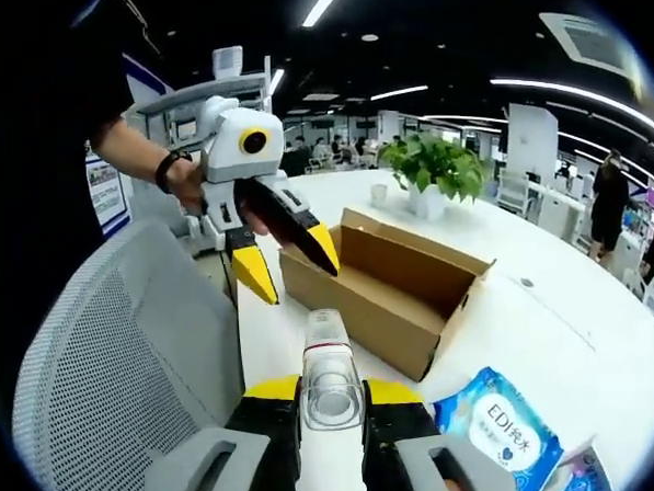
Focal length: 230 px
- Check if the spot at pixel (237, 330) is closer to camera than the open cardboard shoe box near (380, 289). Yes or no?
- yes
- What distance separates the open cardboard shoe box near (380, 289) from the spot at pixel (356, 316)? Spell it out.
- six inches
- So how far is the spot at pixel (155, 368) from the spot at pixel (320, 398)? Spell it out.
- seven inches
- Is it the spot at pixel (379, 124) or the spot at pixel (342, 87) that's farther from the camera?
- the spot at pixel (379, 124)
- which is nearer, the spot at pixel (317, 127) or the spot at pixel (356, 316)
- the spot at pixel (356, 316)
